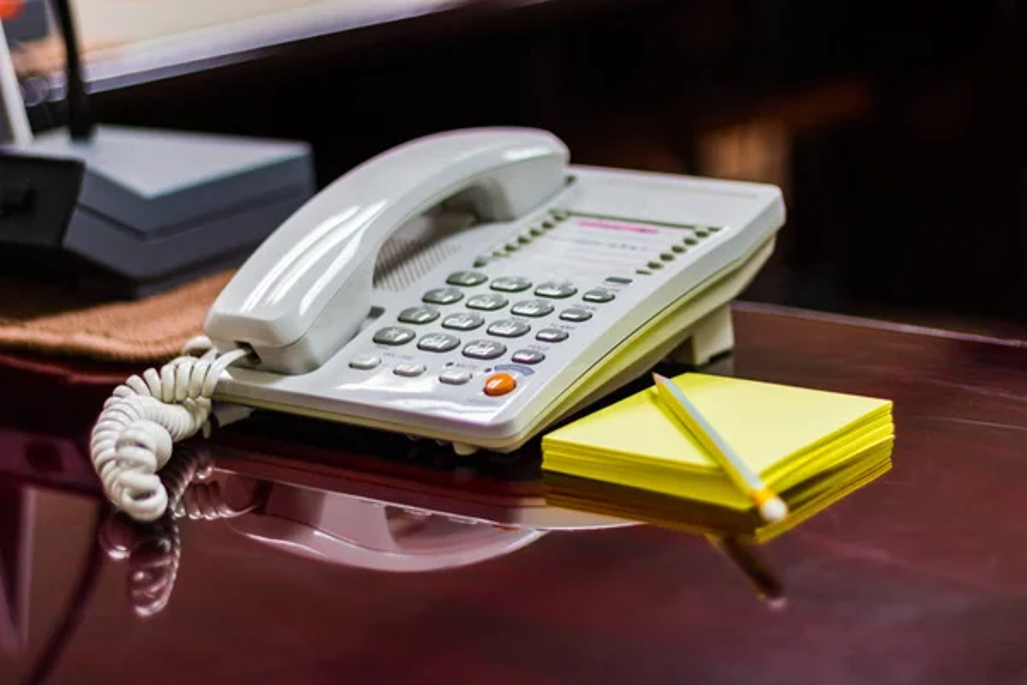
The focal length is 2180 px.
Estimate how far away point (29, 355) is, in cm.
89.2
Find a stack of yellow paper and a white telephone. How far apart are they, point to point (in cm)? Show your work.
Stack of yellow paper: at (690, 476), depth ≈ 69.3 cm
White telephone: at (474, 293), depth ≈ 79.9 cm
Gap in the image plane ≈ 9.3 cm
Depth gap = 79.9 - 69.3 = 10.6 cm
Straight-line distance = √(gap in the image plane² + depth gap²) = √(9.3² + 10.6²) = 14.1 cm
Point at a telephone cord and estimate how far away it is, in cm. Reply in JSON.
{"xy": [154, 425], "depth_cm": 74.6}
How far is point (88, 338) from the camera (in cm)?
88.1
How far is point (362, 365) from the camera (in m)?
0.763
